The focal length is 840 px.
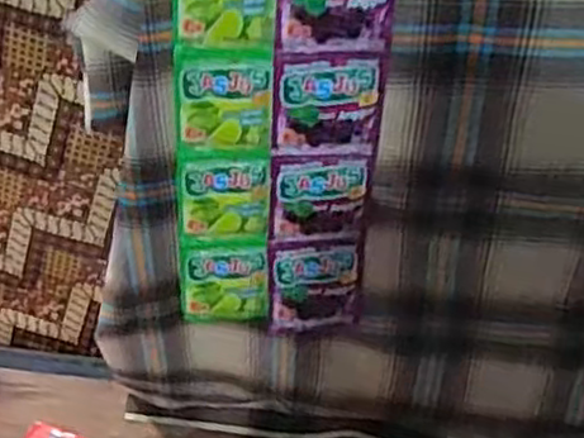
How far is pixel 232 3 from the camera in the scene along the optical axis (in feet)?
1.836

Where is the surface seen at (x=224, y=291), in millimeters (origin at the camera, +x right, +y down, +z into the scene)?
(-56, 59, 682)

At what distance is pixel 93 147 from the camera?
76.4cm

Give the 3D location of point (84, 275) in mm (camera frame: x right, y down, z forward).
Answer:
(-217, 59, 860)

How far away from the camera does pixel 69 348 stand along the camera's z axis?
3.064ft

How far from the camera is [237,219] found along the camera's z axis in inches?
25.43

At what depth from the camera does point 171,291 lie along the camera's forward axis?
689 mm

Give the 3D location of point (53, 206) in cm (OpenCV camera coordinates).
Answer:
(-23.5, -1.2, 80.8)

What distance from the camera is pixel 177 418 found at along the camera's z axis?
2.824ft

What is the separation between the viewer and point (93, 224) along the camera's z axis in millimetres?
826

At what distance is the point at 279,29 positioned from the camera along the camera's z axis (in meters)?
0.563

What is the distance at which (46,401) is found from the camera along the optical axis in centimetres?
88.9
